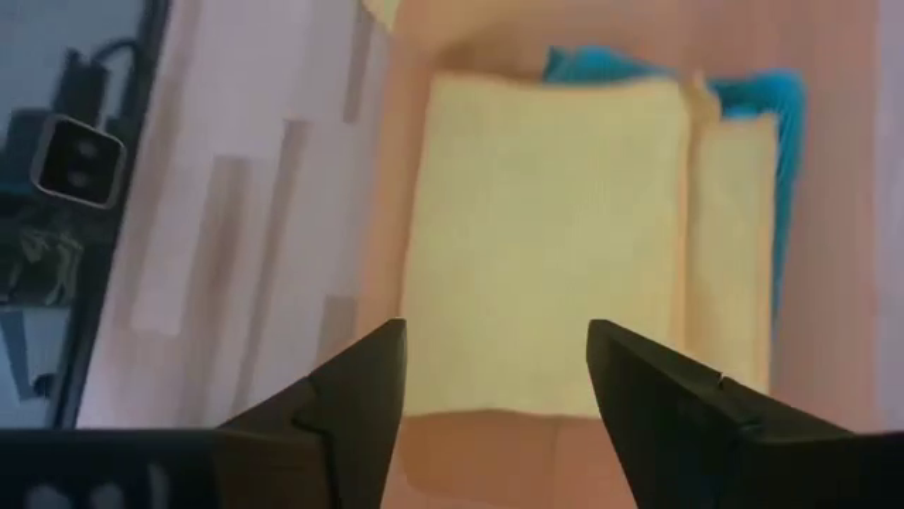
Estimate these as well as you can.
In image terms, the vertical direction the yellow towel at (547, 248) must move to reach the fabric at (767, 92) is up.
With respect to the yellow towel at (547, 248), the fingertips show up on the left side of the frame.
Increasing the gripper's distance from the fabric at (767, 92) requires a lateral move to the left.
